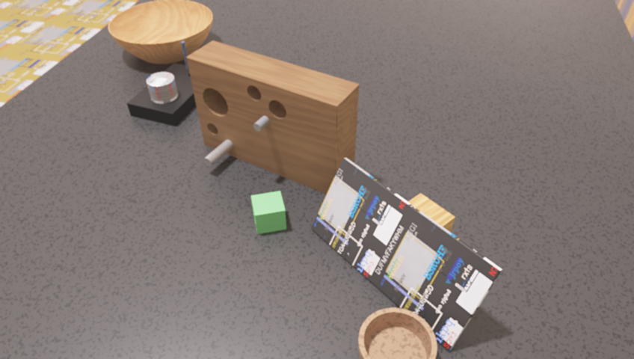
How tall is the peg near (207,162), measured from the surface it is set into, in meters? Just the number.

0.04

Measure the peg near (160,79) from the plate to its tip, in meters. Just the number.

0.03

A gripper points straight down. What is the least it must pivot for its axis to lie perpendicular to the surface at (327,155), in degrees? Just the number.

90

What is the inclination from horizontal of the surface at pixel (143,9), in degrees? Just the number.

72

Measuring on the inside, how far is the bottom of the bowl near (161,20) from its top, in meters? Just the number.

0.05

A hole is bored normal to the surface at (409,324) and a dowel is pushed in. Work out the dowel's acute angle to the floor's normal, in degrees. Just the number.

84

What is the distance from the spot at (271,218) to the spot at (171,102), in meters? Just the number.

0.25

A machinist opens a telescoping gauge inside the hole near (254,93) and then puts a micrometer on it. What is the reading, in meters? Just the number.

0.02

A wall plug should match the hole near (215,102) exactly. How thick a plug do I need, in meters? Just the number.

0.04

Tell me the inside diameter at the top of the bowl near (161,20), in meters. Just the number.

0.15

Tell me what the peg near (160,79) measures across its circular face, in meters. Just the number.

0.04

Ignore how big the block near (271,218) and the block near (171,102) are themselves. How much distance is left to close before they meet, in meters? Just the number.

0.20

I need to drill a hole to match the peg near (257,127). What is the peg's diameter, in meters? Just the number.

0.01

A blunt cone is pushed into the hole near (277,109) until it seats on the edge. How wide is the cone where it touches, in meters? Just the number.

0.02

